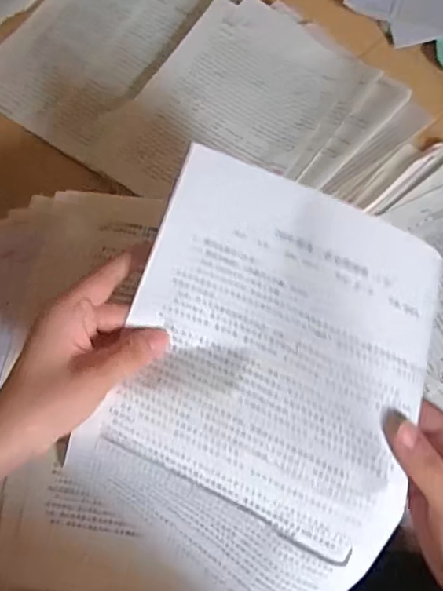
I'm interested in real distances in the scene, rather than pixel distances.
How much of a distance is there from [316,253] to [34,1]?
0.575 m

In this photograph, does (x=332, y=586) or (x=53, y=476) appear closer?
(x=332, y=586)

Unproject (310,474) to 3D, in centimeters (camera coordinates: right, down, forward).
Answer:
(5.0, 10.1, 30.4)

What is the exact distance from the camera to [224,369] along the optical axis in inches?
12.20

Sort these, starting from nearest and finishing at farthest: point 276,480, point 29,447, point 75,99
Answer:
point 29,447 < point 276,480 < point 75,99

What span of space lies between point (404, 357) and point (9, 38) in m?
0.601

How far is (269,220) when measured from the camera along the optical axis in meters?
0.293

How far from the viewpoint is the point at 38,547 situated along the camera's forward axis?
0.361m

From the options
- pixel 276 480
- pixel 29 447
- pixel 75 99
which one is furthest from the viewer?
pixel 75 99

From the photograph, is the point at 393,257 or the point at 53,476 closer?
the point at 393,257

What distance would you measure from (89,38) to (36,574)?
0.581 m

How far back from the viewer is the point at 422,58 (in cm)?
64.4

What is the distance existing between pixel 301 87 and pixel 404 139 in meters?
0.129

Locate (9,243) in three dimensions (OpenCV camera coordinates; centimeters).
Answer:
(-17.1, -4.2, 40.5)

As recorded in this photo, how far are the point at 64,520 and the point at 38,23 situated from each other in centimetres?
58.3

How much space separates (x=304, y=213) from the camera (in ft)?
0.948

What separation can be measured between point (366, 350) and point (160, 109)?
408 mm

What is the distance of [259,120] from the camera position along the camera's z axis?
1.925 ft

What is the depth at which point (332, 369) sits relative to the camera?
30.0cm

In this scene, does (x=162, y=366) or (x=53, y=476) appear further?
(x=53, y=476)

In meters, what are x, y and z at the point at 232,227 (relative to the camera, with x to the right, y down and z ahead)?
(0.006, -0.039, 0.295)

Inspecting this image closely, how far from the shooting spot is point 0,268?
40.1cm

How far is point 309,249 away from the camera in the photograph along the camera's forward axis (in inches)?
11.52
